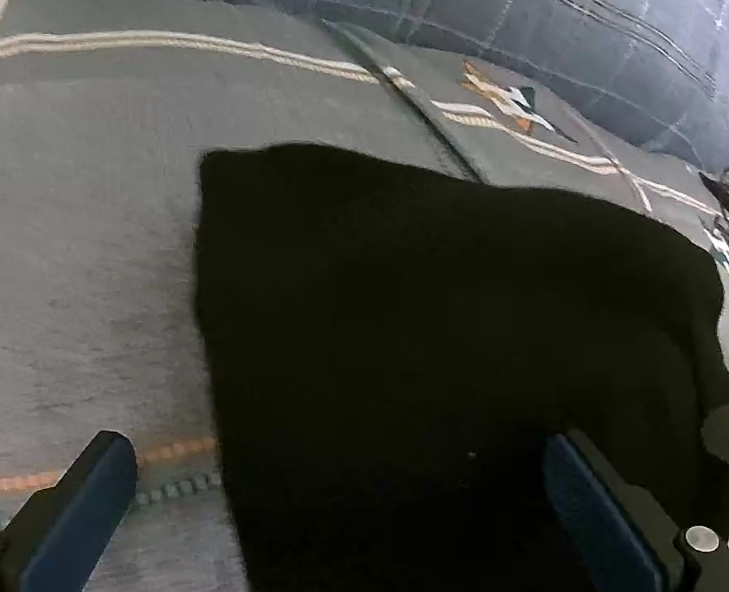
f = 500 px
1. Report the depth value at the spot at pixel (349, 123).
Estimated at 9.1 in.
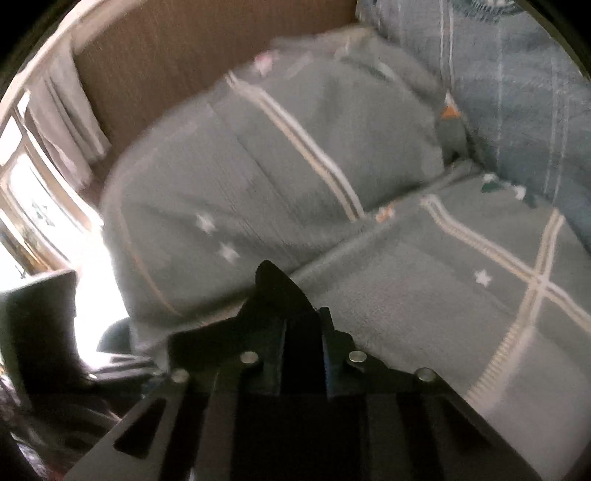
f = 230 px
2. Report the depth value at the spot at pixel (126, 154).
Estimated at 9.1 in.
